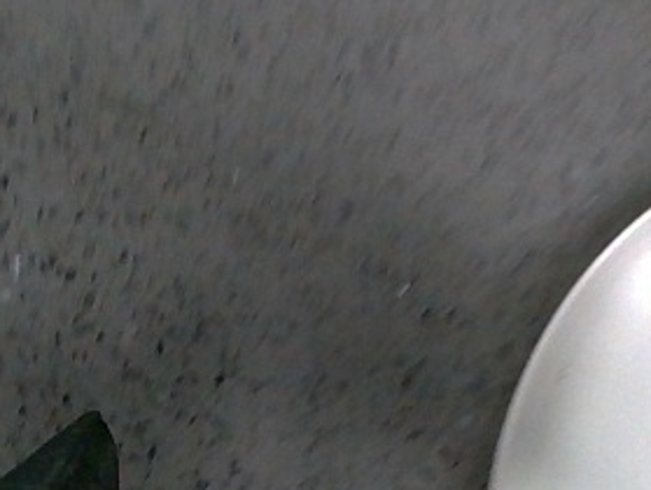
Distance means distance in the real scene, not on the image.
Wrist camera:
Pixel (467, 82) and pixel (554, 26) are 2.8 centimeters apart.
From pixel (57, 269) to pixel (381, 306) it is 6.6 centimeters.
In camera coordinates, pixel (554, 26) has a depth of 22.1 centimeters.
The range from the camera to pixel (507, 99) is 21.5 centimeters.
Between pixel (150, 206) and pixel (507, 99), the distance is 8.5 centimeters.
